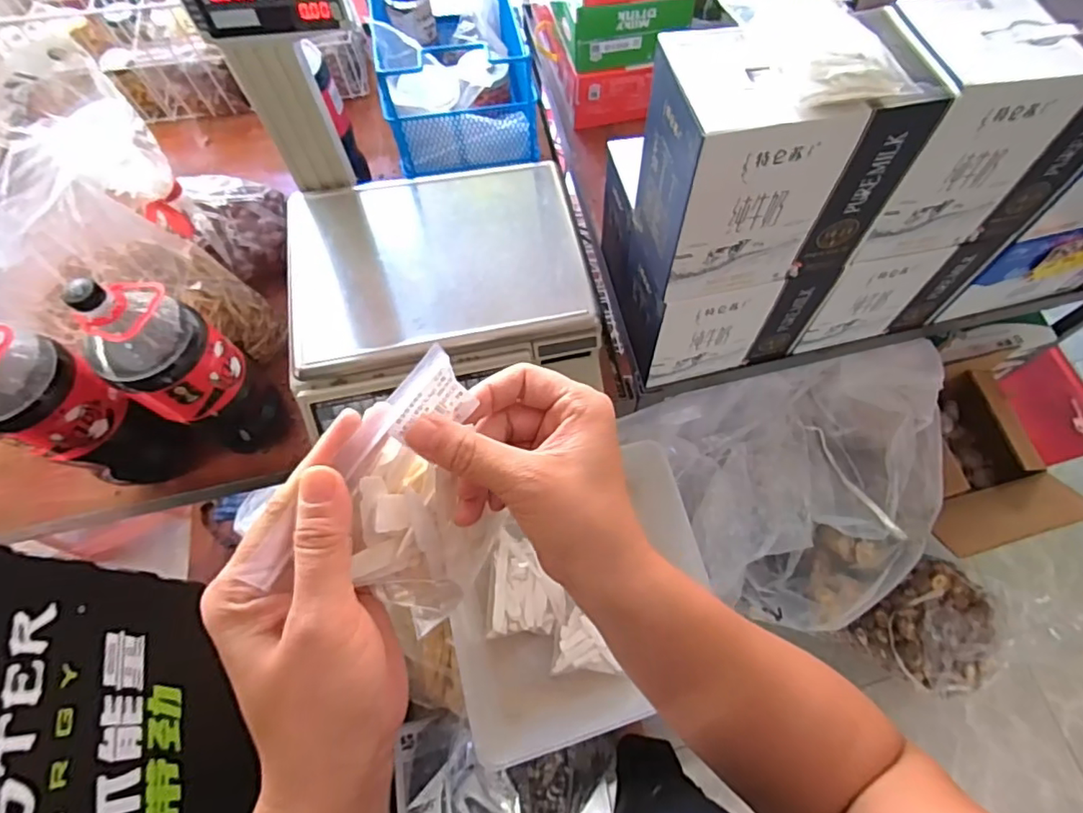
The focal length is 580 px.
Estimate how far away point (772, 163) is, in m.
0.512
